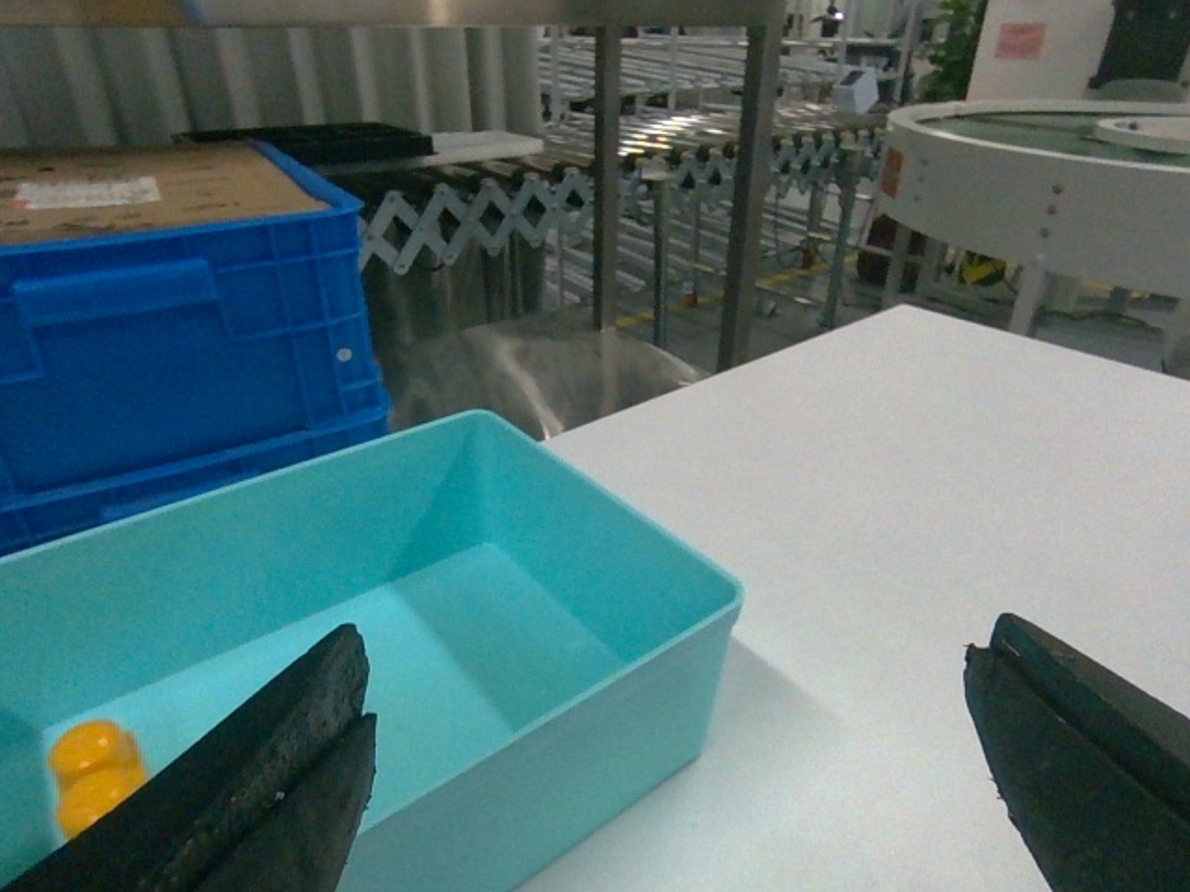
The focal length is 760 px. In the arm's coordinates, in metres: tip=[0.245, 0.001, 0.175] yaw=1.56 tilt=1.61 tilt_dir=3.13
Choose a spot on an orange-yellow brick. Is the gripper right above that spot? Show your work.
Orange-yellow brick: pixel (90, 770)
Where the gripper would land: below the image
Error right in the image ≈ -0.227 m
Error up in the image ≈ 0.140 m
Image right, in the arm's axes = (cos(yaw), sin(yaw)) = (cos(1.56), sin(1.56)) = (0.011, 1.000)
Image up, in the arm's axes = (-sin(yaw), cos(yaw)) = (-1.000, 0.011)
Move = error right × image right + error up × image up = -0.227 × (0.011, 1.000) + 0.140 × (-1.000, 0.011) = (-0.142, -0.225) m
Target = tip + move = (0.245, 0.001) + (-0.142, -0.225) = (0.103, -0.224) m
Length of the move = √((-0.142)² + (-0.225)²) = 0.266 m
Lined up (within 0.02 m)? 0.266 ≥ 0.02, so no
